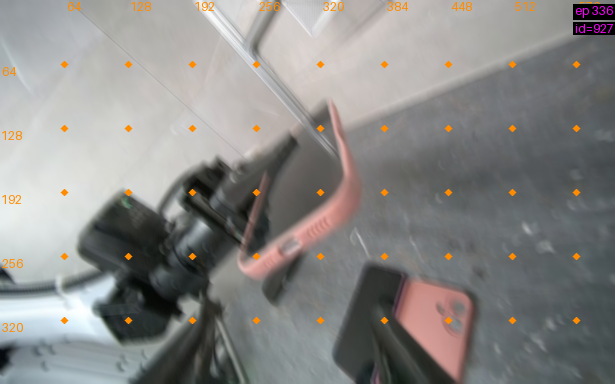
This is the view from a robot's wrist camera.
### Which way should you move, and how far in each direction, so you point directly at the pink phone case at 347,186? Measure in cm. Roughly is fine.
Before approaching the pink phone case at 347,186, the arm must first move 2 cm right and 5 cm up.

